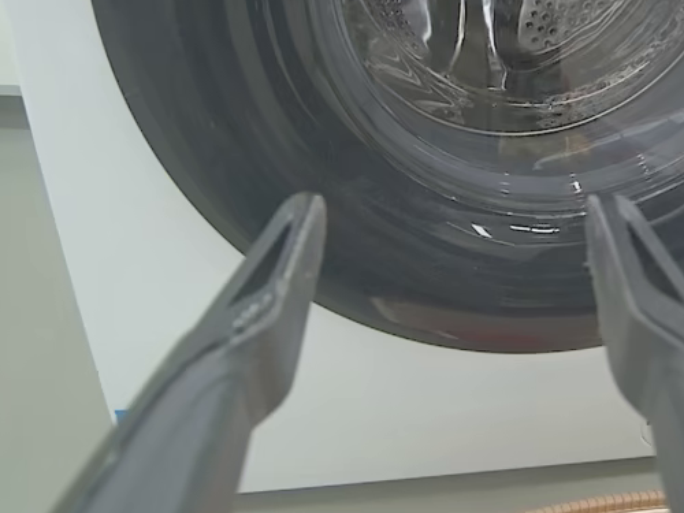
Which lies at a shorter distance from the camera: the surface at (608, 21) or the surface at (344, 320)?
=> the surface at (608, 21)
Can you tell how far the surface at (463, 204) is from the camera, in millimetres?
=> roughly 430 mm
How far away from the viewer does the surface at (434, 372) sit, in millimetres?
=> roughly 559 mm
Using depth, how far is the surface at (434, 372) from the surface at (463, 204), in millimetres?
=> roughly 183 mm
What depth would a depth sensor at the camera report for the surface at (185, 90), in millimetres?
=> roughly 363 mm
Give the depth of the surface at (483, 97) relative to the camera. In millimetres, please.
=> roughly 426 mm
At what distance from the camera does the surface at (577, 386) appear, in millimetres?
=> roughly 585 mm
